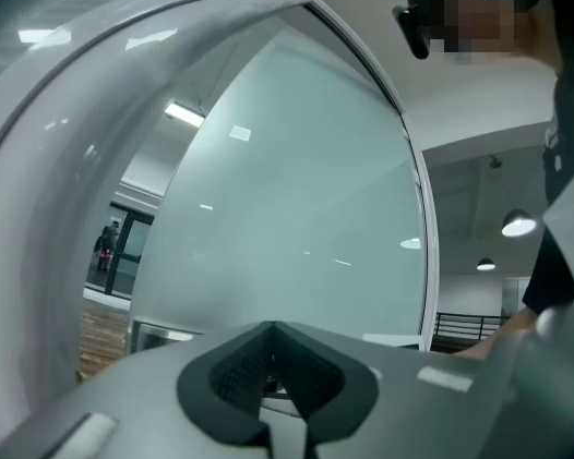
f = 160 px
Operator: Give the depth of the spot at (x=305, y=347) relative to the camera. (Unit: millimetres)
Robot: It's roughly 68 mm from the lens.
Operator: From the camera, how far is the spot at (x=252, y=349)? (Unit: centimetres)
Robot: The spot at (x=252, y=349) sits about 7.4 cm away.
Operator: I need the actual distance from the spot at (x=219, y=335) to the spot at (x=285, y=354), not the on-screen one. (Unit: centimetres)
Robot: Best guess: 4.0 cm.
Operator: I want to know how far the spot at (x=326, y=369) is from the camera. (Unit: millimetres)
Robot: Maybe 53 mm.
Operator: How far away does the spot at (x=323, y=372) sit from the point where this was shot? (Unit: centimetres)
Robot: Looks like 5.4 cm.
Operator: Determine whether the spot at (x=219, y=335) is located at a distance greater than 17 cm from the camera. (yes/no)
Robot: No
